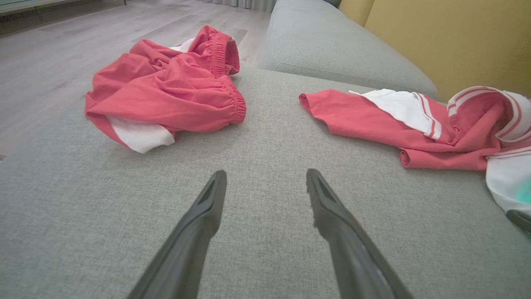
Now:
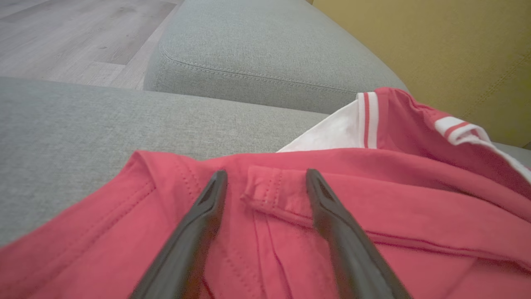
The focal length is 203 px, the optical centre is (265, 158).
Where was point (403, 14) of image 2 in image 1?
[436, 32]
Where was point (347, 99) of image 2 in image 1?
[385, 86]
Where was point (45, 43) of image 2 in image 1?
hidden
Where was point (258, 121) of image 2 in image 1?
[335, 81]
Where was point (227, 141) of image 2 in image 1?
[325, 84]
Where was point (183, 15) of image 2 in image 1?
[279, 38]
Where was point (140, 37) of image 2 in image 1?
hidden
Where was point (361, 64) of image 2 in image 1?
[397, 66]
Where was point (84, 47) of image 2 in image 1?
hidden
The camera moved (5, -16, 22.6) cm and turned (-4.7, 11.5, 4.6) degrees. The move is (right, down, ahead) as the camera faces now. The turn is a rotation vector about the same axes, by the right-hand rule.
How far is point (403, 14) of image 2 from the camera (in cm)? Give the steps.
Match in image 1: (436, 32)
Lens distortion: too large to triangulate
Depth by eye ≈ 53.4 cm
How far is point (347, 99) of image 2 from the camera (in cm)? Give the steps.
Match in image 1: (385, 86)
Lens distortion: small
With the camera's turn undone = (385, 86) rotated by (4.7, -11.5, -4.6) degrees = (332, 67)
Shift in y = 67 - 99 = -32 px
Pixels from centre = 67 - 158 = -91 px
Depth = (focal length · move down - pixels from centre · move ahead) / shift = (203 · (-16) - (-91) · 22.6) / (-32) = (-3248 - (-2056.6)) / (-32) = -1191.4 / (-32) = 37.2 cm
